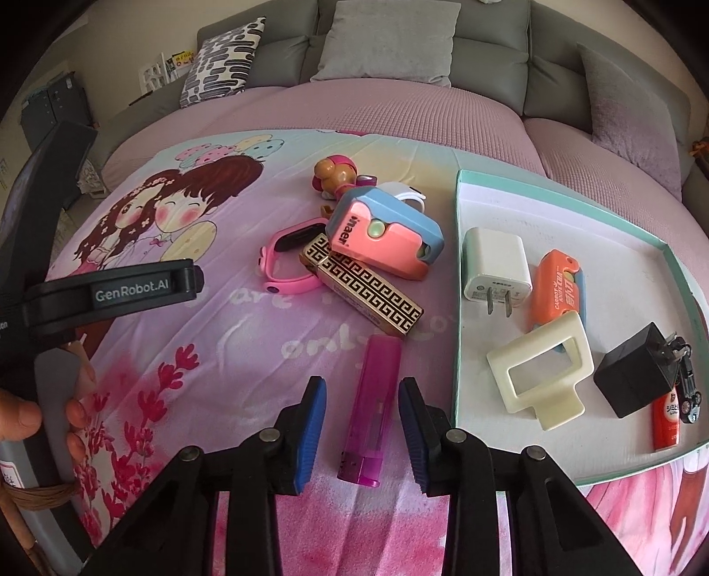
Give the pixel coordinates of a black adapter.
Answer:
(633, 377)

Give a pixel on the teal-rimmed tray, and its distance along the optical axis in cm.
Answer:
(476, 347), 14.6 cm

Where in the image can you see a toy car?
[690, 394]

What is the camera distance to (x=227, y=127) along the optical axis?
0.425m

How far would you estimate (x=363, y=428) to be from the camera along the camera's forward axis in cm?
12.3

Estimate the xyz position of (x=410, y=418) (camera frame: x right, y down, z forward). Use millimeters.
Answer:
(19, 38, 93)

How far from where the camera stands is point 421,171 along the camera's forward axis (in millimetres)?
245

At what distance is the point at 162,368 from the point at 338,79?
31.80 inches

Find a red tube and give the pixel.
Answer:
(664, 421)

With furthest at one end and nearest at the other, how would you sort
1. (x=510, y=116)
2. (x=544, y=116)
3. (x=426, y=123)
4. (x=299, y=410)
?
1. (x=544, y=116)
2. (x=510, y=116)
3. (x=426, y=123)
4. (x=299, y=410)

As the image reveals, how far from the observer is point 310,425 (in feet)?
0.291

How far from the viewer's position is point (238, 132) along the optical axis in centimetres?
37.7

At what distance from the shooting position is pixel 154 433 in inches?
4.86

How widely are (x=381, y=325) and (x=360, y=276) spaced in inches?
1.19

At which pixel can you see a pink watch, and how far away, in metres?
(287, 261), 0.192 metres

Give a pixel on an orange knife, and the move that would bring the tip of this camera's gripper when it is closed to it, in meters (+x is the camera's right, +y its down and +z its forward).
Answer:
[559,289], offset (0.124, -0.051, 0.007)

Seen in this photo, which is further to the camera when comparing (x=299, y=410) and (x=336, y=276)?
(x=336, y=276)

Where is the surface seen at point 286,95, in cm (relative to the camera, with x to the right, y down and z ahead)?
(-18.5, -54.6, 50.6)

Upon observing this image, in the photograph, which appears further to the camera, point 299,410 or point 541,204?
point 541,204

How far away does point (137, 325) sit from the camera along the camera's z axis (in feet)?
0.548

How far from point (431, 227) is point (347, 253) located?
54 millimetres

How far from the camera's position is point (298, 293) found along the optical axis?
0.177m

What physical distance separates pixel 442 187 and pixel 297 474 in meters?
0.251
